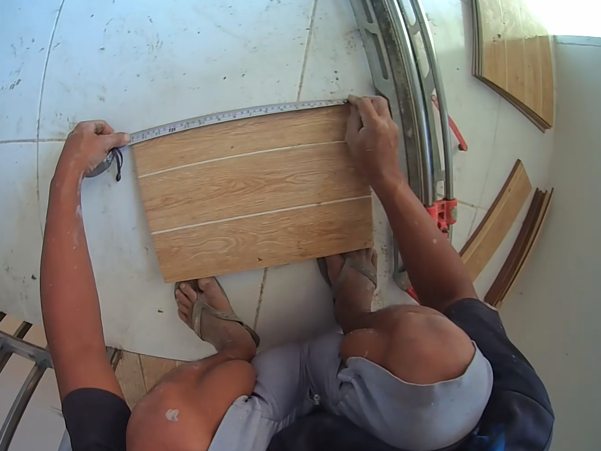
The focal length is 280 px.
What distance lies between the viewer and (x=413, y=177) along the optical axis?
1.673 ft

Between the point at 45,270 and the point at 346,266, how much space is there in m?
0.502

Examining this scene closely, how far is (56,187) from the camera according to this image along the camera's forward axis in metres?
0.255

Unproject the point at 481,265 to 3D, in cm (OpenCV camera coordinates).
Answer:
(53.0, 10.8, 66.8)

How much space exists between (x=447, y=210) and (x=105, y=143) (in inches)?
23.60

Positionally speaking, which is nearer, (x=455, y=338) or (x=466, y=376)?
(x=466, y=376)

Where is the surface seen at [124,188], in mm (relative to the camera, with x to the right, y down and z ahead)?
(-315, -70, 421)

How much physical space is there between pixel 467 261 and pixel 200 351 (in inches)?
28.55

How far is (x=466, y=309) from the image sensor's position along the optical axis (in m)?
0.299

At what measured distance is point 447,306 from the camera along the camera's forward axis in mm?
332

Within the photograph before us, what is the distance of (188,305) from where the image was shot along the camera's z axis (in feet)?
1.609

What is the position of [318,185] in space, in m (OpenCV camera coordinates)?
(0.032, -0.070, 0.476)

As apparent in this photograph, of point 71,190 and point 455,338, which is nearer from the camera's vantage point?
point 455,338

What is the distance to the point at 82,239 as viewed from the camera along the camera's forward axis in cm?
28.1

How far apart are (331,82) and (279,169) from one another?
185 millimetres

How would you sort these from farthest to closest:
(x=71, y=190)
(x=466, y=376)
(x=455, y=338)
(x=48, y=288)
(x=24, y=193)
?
(x=24, y=193) > (x=71, y=190) > (x=48, y=288) > (x=455, y=338) > (x=466, y=376)

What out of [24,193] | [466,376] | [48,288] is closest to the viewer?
[466,376]

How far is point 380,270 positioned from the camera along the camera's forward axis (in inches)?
23.65

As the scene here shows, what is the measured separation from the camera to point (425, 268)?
37.5 cm

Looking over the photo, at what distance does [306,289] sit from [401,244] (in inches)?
9.17

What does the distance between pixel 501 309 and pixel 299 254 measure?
0.780 metres

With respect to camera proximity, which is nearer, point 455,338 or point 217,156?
point 455,338

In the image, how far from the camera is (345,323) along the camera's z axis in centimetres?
53.5
